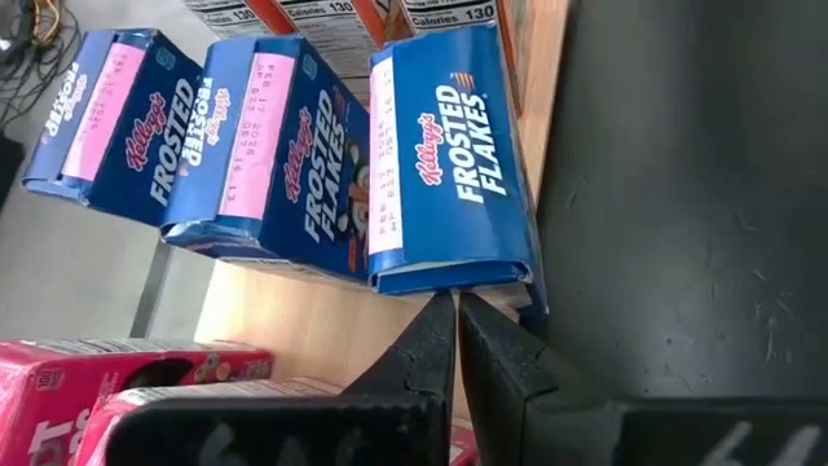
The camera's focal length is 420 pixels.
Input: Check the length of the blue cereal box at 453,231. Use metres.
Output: It's 0.068 metres long.
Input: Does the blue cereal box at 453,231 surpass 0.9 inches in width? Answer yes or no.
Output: Yes.
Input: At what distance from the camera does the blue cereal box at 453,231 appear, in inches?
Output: The camera is 3.7 inches from the blue cereal box at 453,231.
